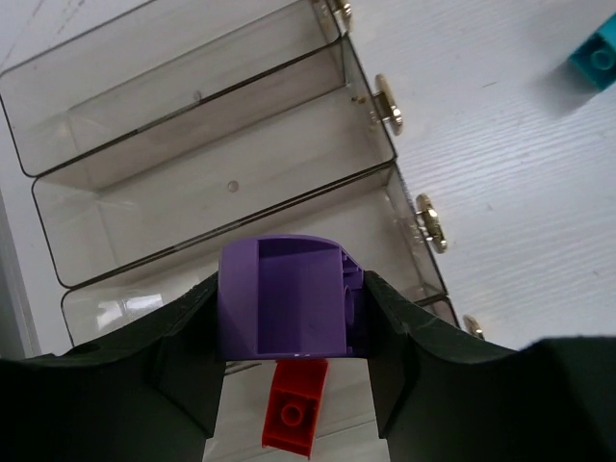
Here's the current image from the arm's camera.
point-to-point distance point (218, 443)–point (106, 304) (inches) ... 5.3
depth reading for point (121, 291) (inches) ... 11.7
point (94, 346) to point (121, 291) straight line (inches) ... 9.6
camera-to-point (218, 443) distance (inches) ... 11.1
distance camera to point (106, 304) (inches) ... 11.3
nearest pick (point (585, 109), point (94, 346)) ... point (94, 346)
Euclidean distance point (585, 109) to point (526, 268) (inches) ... 4.6
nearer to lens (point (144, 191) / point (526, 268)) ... point (526, 268)
